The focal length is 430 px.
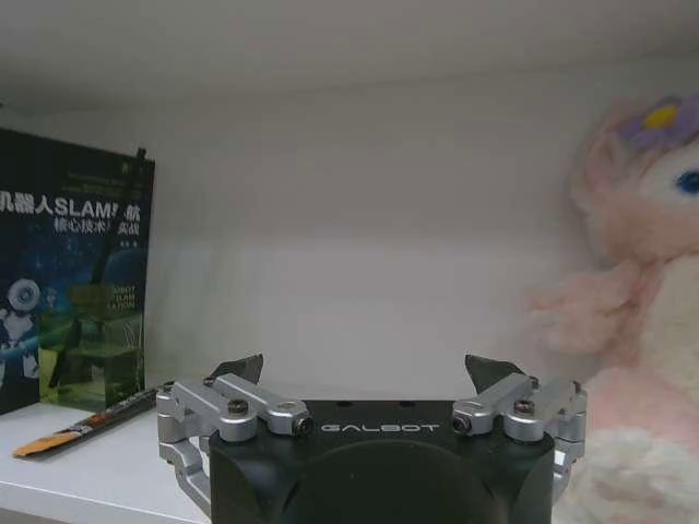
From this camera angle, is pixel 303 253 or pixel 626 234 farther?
pixel 303 253

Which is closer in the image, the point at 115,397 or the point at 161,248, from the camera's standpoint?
the point at 115,397

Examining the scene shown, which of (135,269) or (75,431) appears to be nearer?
(75,431)

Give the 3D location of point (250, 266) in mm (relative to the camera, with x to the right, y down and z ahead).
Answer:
(-106, 2, 483)

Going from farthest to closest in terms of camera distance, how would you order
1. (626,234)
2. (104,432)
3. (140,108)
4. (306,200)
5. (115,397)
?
(140,108) > (306,200) > (115,397) > (104,432) > (626,234)

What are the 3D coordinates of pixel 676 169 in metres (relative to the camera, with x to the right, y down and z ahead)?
(0.230, -0.066, 0.293)

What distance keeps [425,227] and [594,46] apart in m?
0.207

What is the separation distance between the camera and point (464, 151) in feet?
1.359

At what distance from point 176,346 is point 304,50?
362 millimetres

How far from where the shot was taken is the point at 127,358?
0.404m

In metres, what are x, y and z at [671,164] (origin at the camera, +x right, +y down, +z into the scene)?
(0.229, -0.071, 0.297)

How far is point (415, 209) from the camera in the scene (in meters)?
0.430

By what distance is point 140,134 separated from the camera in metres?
0.515

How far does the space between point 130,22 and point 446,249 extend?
1.079 feet

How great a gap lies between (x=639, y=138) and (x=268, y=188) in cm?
34.4

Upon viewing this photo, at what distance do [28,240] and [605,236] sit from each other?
0.502 m

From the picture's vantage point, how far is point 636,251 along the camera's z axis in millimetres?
307

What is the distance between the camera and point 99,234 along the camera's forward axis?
0.460 metres

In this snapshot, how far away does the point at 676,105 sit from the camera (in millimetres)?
314

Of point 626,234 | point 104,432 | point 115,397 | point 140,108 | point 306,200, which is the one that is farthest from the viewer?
point 140,108

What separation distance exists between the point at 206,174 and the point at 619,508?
46.8 centimetres

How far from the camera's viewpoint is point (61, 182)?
16.50 inches

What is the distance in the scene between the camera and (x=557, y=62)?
0.382 m
